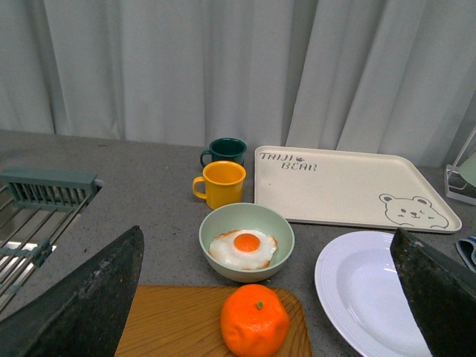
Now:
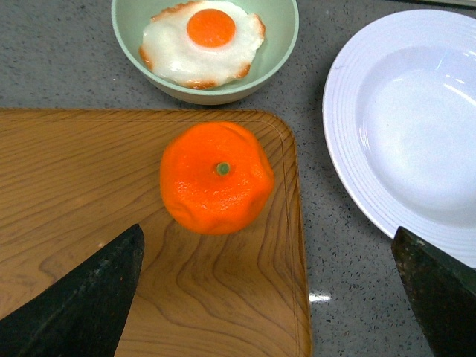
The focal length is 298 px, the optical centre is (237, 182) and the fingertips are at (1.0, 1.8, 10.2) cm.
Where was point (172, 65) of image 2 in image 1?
[226, 260]
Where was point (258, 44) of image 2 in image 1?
[273, 250]
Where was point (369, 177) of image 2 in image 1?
[358, 330]
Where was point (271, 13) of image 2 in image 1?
[279, 234]
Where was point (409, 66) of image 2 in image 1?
[363, 261]
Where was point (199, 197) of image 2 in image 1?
[246, 321]
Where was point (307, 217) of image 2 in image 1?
out of view
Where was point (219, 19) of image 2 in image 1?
[251, 238]
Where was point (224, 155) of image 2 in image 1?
[259, 298]
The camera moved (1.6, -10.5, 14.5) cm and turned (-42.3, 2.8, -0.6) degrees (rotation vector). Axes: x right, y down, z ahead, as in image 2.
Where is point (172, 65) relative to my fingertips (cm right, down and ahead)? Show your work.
Same point in image 1: (226, 260)
Lens distortion: small
Corrected for the turn = (226, 260) rotated by (42.3, -2.8, 0.6) degrees = (209, 26)
Shift in y = 26 - 65 = -39 px
Pixels from centre = 26 - 182 = -156 px
Depth = (focal length × move down - pixels from centre × move ahead) / shift = (298 × (-10.5) - (-156) × 14.5) / (-39) = (-3129 - (-2262)) / (-39) = -867 / (-39) = 22.2 cm
Right of the camera = (x - centre x) × depth / focal length = (172 - 237) × 22.2 / 298 = -4.8 cm
Down from the camera = (y - centre y) × depth / focal length = (65 - 182) × 22.2 / 298 = -8.7 cm
From the fingertips = (right, down, depth) - fingertips = (-4.8, -8.7, 22.2) - (1.0, 1.8, 10.2) = (-5.8, -10.5, 12.0) cm
Between the fingers? no
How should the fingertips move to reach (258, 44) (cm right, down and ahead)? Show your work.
Same point in image 1: (273, 250)
Lens distortion: small, but the parallax is too slight for a reliable depth
Depth by eye ≈ 25.2 cm
Right of the camera = (x - centre x) × depth / focal length = (258 - 237) × 25.2 / 298 = 1.8 cm
Down from the camera = (y - centre y) × depth / focal length = (44 - 182) × 25.2 / 298 = -11.7 cm
From the fingertips = (right, down, depth) - fingertips = (1.8, -11.7, 25.2) - (1.0, 1.8, 10.2) = (0.8, -13.5, 15.0) cm
Between the fingers? no
